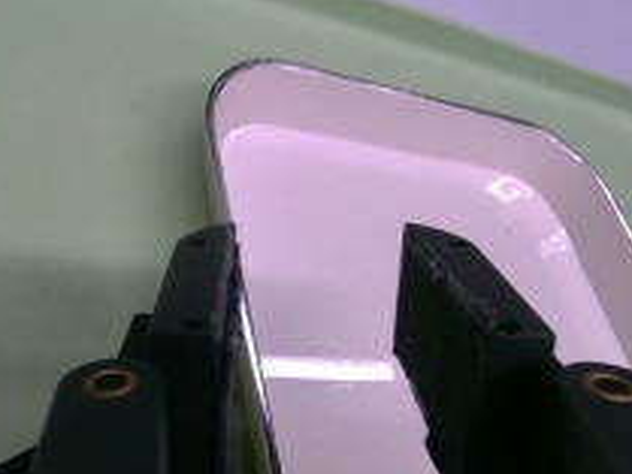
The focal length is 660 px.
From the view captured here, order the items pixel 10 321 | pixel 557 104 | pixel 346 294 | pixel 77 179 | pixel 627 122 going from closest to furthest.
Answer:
pixel 10 321 < pixel 77 179 < pixel 346 294 < pixel 557 104 < pixel 627 122

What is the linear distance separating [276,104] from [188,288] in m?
0.116

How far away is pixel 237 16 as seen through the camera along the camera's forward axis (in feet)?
0.703

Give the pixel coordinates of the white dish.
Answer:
(409, 212)

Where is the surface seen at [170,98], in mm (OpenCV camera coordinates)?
(-41, -39, 180)

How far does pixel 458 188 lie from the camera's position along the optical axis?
226mm

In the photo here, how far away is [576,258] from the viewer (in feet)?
0.779

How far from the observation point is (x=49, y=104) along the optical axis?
15.7cm

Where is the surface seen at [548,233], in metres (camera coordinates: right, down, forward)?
(0.082, -0.001, 0.240)

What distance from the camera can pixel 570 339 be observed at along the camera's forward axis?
8.34 inches

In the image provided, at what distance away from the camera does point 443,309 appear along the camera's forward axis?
0.090m

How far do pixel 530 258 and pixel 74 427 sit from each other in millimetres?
192

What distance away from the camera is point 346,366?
0.162 m

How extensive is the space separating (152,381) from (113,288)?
7.8cm

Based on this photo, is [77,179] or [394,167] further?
[394,167]

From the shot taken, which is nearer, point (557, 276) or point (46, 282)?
point (46, 282)

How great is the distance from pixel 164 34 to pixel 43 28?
0.119 feet

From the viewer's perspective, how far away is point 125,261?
14.5cm
